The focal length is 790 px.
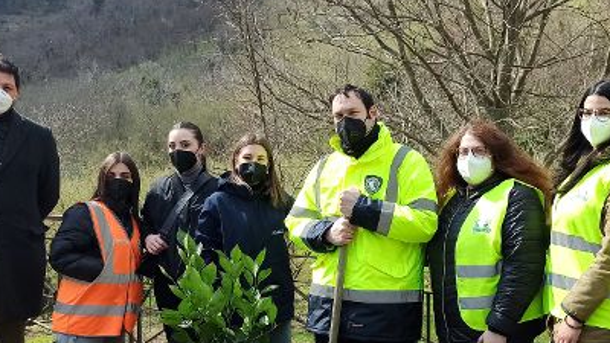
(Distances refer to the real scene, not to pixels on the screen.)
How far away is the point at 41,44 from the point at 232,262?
64.9m

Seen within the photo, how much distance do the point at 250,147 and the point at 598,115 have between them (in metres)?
1.62

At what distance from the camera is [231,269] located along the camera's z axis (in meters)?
3.36

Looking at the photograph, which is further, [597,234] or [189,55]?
[189,55]

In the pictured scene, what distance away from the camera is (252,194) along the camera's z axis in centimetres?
387

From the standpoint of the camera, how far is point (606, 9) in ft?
23.7

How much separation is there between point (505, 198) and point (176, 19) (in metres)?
61.6

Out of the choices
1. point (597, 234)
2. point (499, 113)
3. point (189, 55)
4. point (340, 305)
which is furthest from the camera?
point (189, 55)

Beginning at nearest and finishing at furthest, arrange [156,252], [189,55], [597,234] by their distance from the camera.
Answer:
[597,234] → [156,252] → [189,55]

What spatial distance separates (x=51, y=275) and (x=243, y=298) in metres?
8.86

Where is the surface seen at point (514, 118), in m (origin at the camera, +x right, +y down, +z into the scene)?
(1.65, -0.42, 6.17)

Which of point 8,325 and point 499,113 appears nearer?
point 8,325

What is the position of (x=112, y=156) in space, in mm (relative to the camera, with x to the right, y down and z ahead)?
(-1000, -76, 4276)

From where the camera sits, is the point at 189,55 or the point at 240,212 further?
the point at 189,55

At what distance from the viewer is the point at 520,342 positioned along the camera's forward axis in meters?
3.17

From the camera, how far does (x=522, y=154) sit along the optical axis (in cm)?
334

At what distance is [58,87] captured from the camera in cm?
5133

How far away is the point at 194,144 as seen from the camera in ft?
13.9

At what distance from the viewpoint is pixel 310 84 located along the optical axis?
7234 mm

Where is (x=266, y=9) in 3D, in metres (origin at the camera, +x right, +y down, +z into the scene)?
(-0.45, -1.94, 9.76)

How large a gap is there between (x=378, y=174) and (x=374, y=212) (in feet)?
0.86

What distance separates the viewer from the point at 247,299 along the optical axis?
135 inches

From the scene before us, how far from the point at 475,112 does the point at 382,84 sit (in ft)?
10.2
